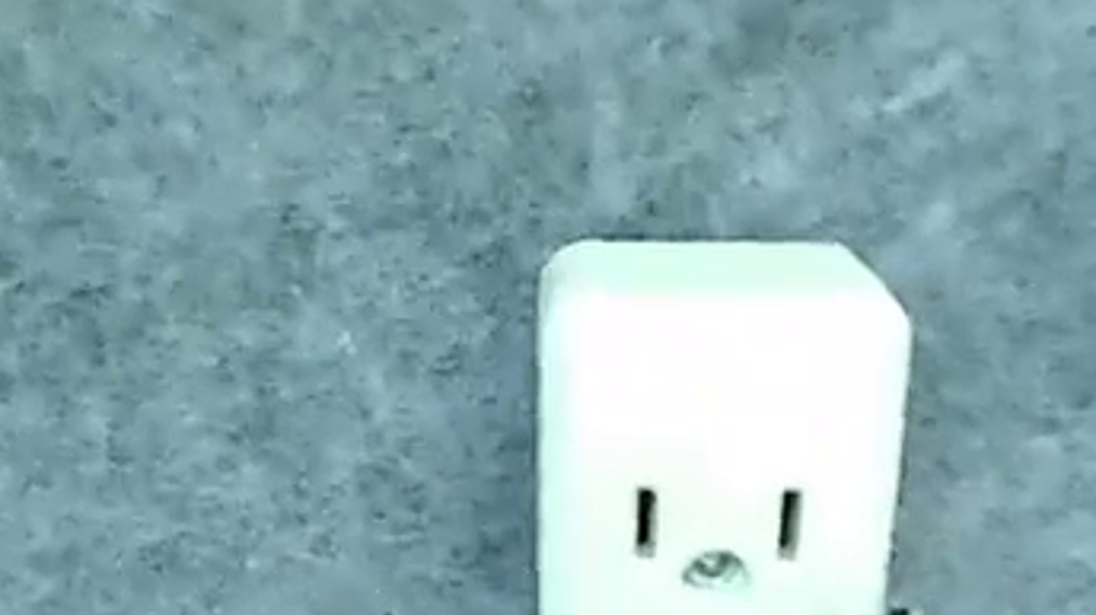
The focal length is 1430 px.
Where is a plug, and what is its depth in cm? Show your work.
Position in the image: (721, 374)
Edge pixels: (540, 552), (887, 552)
Apparent span = 887 - 540 = 347 px
Actual span ≈ 2.8 cm
Distance = focal length × actual span / apparent span = 1430 × 2.8 / 347 = 11.5 cm
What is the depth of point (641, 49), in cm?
12.5
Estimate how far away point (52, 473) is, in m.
0.141
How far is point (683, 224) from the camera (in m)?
0.131
